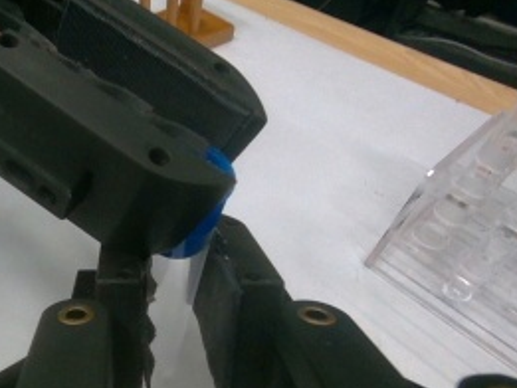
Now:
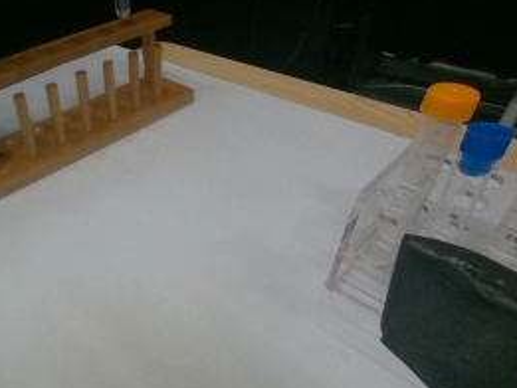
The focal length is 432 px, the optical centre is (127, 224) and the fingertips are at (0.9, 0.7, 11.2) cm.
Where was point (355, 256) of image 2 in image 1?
[402, 235]
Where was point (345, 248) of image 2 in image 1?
[398, 226]
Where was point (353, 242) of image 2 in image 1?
[408, 221]
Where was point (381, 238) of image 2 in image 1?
[436, 220]
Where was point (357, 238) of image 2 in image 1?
[412, 217]
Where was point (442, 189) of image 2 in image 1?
out of view
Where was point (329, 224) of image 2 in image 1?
[372, 195]
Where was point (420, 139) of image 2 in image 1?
[511, 114]
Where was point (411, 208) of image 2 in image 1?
[483, 192]
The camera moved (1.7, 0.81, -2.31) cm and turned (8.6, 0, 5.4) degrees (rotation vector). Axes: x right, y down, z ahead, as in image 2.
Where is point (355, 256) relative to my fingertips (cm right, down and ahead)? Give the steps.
Match in image 1: (402, 235)
Lens distortion: small
With the camera's turn undone = (402, 235) rotated by (-8.6, 0, -5.4) degrees = (408, 274)
Parallax in x = 408 - 355 = 53 px
Pixels from centre = 408 - 127 = 281 px
Depth = (focal length × move right - pixels from centre × move ahead) / parallax = (432 × 1.7 - 281 × (-2.31)) / 53 = (734.4 - (-649.11)) / 53 = 1383.51 / 53 = 26.1 cm
Right of the camera = (x - centre x) × depth / focal length = (355 - 127) × 26.1 / 432 = 13.8 cm
Down from the camera = (y - centre y) × depth / focal length = (256 - 224) × 26.1 / 432 = 1.9 cm
Offset = (right, down, depth) - fingertips = (13.8, 1.9, 26.1) - (0.9, 0.7, 11.2) = (12.9, 1.2, 14.9) cm
Is that point where the fingertips would close? no
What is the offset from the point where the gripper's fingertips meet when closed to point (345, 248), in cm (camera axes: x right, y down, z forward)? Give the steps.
Match in image 1: (398, 226)
Lens distortion: small
With the camera's turn undone = (398, 226) rotated by (-8.6, 0, -5.4) degrees = (402, 265)
Parallax in x = 402 - 345 = 57 px
Pixels from centre = 402 - 127 = 275 px
Depth = (focal length × move right - pixels from centre × move ahead) / parallax = (432 × 1.7 - 275 × (-2.31)) / 57 = (734.4 - (-635.25)) / 57 = 1369.65 / 57 = 24.0 cm
Right of the camera = (x - centre x) × depth / focal length = (345 - 127) × 24.0 / 432 = 12.1 cm
Down from the camera = (y - centre y) × depth / focal length = (248 - 224) × 24.0 / 432 = 1.3 cm
Offset = (right, down, depth) - fingertips = (12.1, 1.3, 24.0) - (0.9, 0.7, 11.2) = (11.2, 0.6, 12.8) cm
Is that point where the fingertips would close? no
